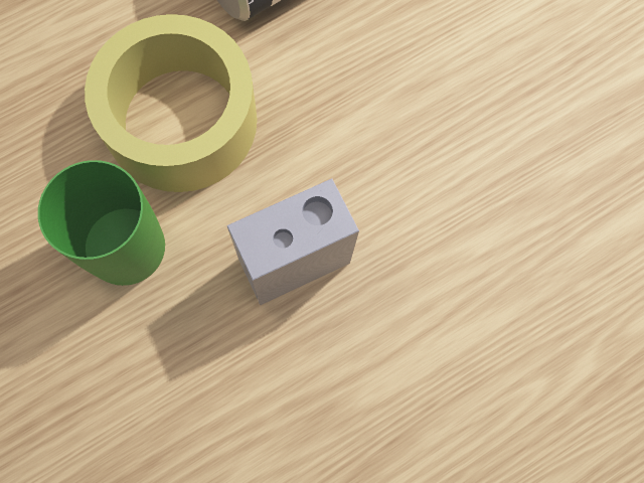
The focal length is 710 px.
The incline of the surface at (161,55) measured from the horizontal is 90°.
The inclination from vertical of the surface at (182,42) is 0°.
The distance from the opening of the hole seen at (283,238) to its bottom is 0.3 in.
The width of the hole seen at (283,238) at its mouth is 0.4 in.
